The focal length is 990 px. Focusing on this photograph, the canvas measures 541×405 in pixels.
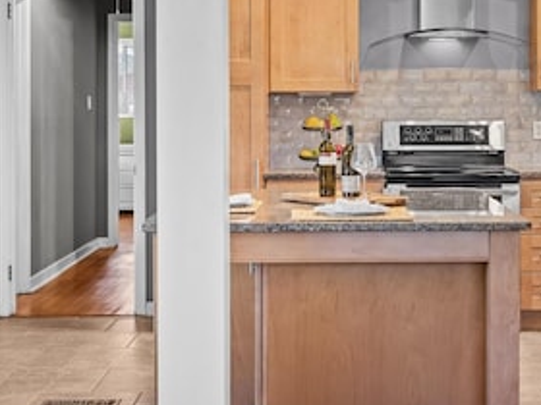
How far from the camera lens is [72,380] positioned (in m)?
4.96

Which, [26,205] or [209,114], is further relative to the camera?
[26,205]

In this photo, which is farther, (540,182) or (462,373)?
(540,182)

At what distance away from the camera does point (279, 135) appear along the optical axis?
652 cm

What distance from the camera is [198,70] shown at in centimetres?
257

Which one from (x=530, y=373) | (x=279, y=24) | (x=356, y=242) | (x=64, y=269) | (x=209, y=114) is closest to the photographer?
(x=209, y=114)

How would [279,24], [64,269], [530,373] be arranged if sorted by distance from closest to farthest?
[530,373], [279,24], [64,269]

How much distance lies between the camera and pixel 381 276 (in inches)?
141

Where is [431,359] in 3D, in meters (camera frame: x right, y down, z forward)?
(0.58, 0.57, 3.59)

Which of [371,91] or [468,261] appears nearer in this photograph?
[468,261]

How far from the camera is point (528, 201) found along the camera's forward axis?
18.9 ft

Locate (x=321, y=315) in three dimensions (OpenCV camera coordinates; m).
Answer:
(0.19, 0.41, 3.63)

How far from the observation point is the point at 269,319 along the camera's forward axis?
3.66 metres

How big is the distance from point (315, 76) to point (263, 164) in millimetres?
649

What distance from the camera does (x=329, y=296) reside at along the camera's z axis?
3618 mm

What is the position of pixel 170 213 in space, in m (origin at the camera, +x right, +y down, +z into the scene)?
(-0.26, 0.03, 2.62)

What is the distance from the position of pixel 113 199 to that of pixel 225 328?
7240mm

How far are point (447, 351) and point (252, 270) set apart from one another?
786mm

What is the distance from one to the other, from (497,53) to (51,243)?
3.75m

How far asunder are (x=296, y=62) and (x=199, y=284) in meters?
3.68

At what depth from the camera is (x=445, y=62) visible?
6386 millimetres

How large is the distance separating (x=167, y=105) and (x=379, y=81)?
3.99m

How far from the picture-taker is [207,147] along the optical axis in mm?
2589
